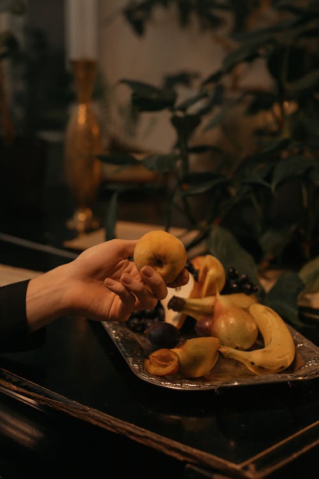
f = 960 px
Operator: If I'm looking through this camera, how far away is the yellow pear at 197,356? No need to be exact. Answer in a sentence.
Robot: The yellow pear at 197,356 sits about 1.4 meters away.
Operator: What is the distance between the camera and the ripe pear at 233,324? No need to be exact. Tell me briefly.
Robot: Looks like 1.4 meters.
Operator: So how long's the ripe pear at 233,324? No need to be exact. Tell me briefly.
Robot: Somewhere around 0.1 meters.
Operator: Does a 0.1 meters opening suffice to grasp the ripe pear at 233,324 across its width? (Y/N)
Robot: Y
Operator: teleop here, will the banana at 207,304 fit between the pads at 0.07 meters open? (Y/N)
Robot: Y
